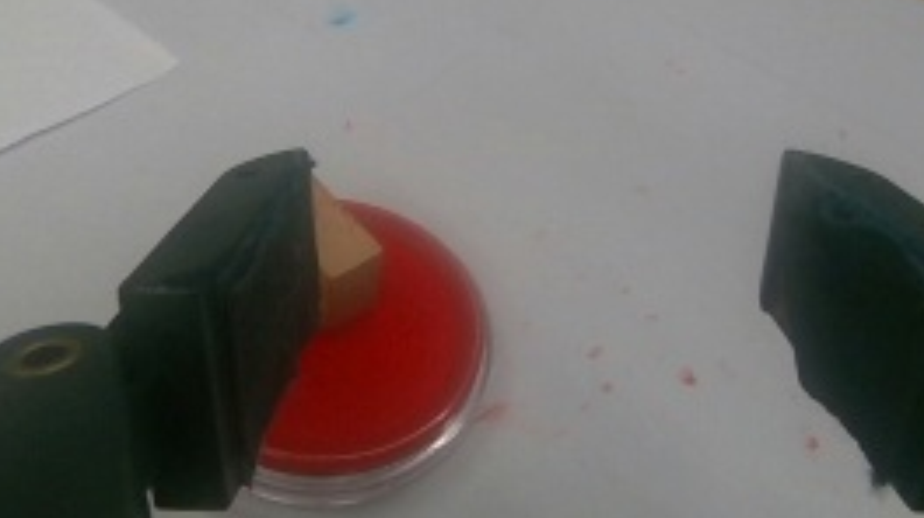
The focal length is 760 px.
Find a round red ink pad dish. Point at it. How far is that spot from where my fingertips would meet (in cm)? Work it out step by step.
Where the fingertips would meet: at (541, 226), depth ≈ 11.2 cm
Round red ink pad dish: at (393, 369), depth ≈ 18.0 cm
Forward = object depth - fingertip depth = 18.0 - 11.2 = 6.8 cm
Right of the fingertips ≈ -3.0 cm
Down from the fingertips ≈ 3.8 cm
Total distance = sqrt(forward^2 + right^2 + down^2) = sqrt(6.8^2 + (-3.0)^2 + 3.8^2) = 8.3 cm
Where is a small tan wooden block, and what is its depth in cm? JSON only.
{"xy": [351, 253], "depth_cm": 17.5}
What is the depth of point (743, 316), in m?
0.234
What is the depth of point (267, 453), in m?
0.160
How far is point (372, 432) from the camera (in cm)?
16.7
